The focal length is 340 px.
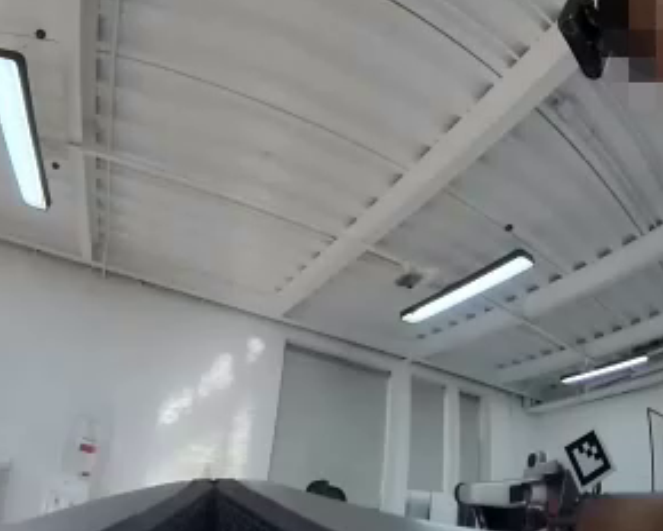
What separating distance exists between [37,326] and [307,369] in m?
2.913

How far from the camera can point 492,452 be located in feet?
15.870

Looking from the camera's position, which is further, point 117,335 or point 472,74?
point 117,335

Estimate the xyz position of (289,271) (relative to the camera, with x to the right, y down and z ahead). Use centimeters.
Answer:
(-38.5, 5.0, 324.4)

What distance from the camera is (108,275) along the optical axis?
2903 millimetres

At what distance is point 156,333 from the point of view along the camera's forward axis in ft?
9.612

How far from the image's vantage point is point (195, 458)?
259.9 centimetres

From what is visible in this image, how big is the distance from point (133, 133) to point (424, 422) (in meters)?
4.562

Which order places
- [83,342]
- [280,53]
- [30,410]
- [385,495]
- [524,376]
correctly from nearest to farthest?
[280,53], [30,410], [83,342], [385,495], [524,376]

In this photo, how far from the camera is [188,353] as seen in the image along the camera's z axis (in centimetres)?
301.5

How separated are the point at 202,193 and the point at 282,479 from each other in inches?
112.52

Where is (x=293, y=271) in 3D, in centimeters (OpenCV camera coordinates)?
(-34.2, 5.0, 324.5)

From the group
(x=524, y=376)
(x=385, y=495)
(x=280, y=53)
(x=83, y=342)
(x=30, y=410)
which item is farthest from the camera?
(x=524, y=376)

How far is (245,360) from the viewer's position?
3.327m

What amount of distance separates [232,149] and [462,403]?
468.7 cm

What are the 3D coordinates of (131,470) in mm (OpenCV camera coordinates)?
(-1586, 1733, 2236)

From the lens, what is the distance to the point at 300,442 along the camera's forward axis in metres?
3.441

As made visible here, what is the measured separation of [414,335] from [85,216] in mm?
3837

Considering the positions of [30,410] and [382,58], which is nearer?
[382,58]

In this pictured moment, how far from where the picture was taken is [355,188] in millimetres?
2375

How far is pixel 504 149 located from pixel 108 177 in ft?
8.457

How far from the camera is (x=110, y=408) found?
2.373m

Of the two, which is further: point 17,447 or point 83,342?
point 83,342
